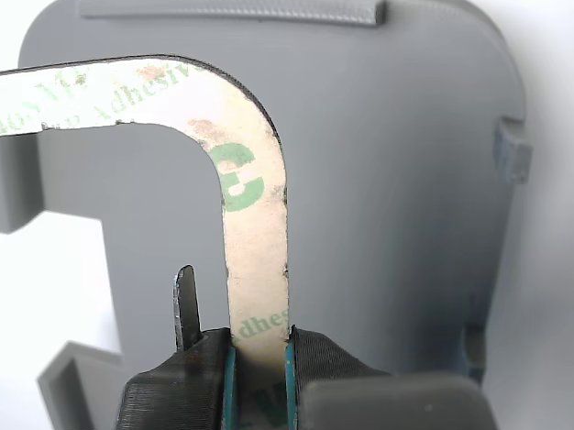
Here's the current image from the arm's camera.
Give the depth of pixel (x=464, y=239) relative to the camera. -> 19.3 cm.
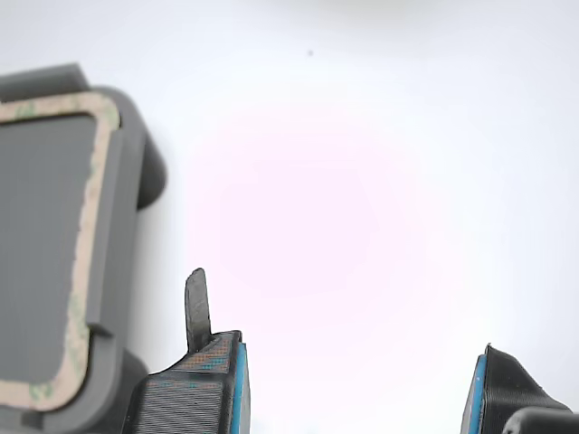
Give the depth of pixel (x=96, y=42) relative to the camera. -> 38.1 cm.
